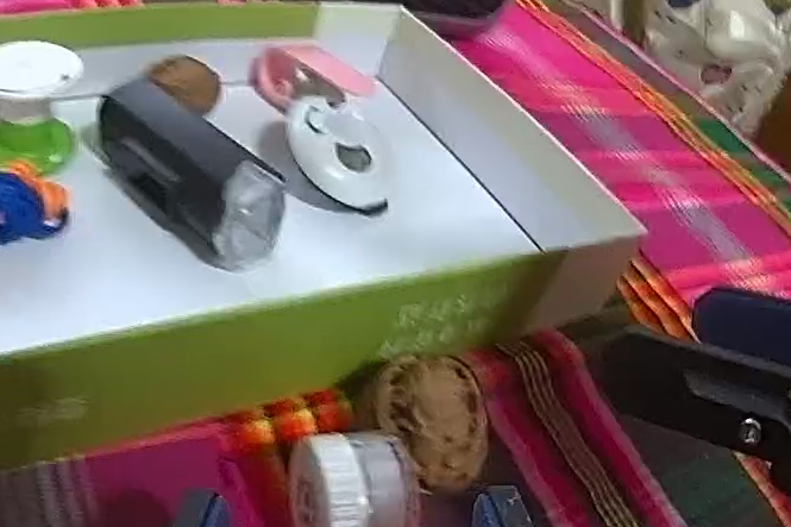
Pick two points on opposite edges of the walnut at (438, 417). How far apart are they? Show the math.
Actual size: about 3.1 cm
Edge pixels: (386, 362), (484, 465)
Apparent size = sqrt((484 - 386)^2 + (465 - 362)^2) = 142 px
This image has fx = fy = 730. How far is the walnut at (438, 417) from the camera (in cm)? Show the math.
Depth = focal length * actual size / apparent size = 730 * 3.1 / 142 = 15.9 cm
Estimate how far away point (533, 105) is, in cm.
32.5
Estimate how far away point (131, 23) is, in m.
0.227
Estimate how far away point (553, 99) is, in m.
0.339
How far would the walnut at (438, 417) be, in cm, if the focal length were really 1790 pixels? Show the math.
Depth = focal length * actual size / apparent size = 1790 * 3.1 / 142 = 39.1 cm
